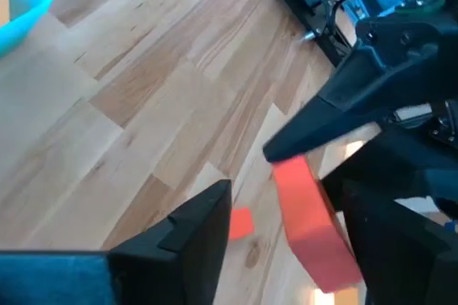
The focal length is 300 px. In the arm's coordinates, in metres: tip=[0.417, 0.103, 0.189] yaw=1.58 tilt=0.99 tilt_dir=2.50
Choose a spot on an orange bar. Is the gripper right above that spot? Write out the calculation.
Orange bar: pixel (314, 233)
Where the gripper would land: (292, 195)
Error right in the image ≈ -0.007 m (measured in the arm's xy plane; from this camera angle, the point appears right of the landing spot)
Error up in the image ≈ -0.015 m
Image right, in the arm's axes = (cos(yaw), sin(yaw)) = (cos(1.58), sin(1.58)) = (-0.009, 1.000)
Image up, in the arm's axes = (-sin(yaw), cos(yaw)) = (-1.000, -0.009)
Move = error right · image right + error up · image up = -0.007 · (-0.009, 1.000) + (-0.015) · (-1.000, -0.009) = (0.015, -0.007) m
Target = tip + move = (0.417, 0.103) + (0.015, -0.007) = (0.432, 0.096) m
Length of the move = √(0.015² + (-0.007)²) = 0.017 m
Lined up (within 0.02 m)? 0.017 < 0.02, so yes
